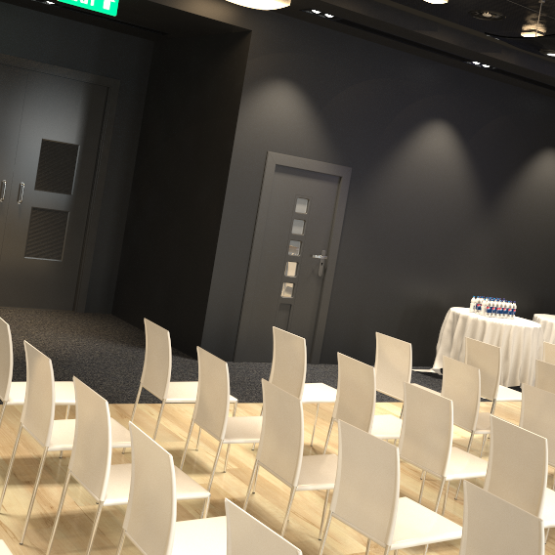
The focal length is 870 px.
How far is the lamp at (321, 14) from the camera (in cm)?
829.1
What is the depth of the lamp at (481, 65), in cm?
955.9
